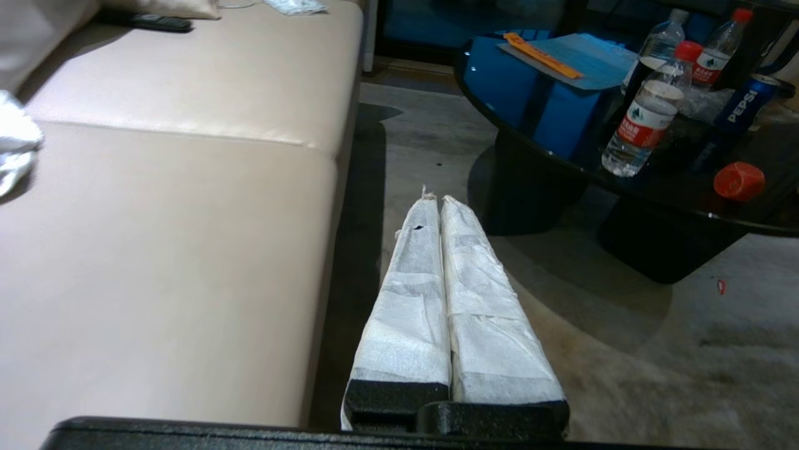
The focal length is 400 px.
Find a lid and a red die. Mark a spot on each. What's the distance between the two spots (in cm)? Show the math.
Lid: at (689, 50), depth ≈ 57.4 cm
Red die: at (739, 183), depth ≈ 66.6 cm
Offset across the image ≈ 23.5 cm
Depth offset = 66.6 − 57.4 = 9.2 cm
Straight-line distance = √(offset across the image² + depth offset²) = √(23.5² + 9.2²) = 25.2 cm
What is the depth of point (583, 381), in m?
0.88
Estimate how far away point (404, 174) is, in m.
1.38
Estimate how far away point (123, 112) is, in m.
0.64
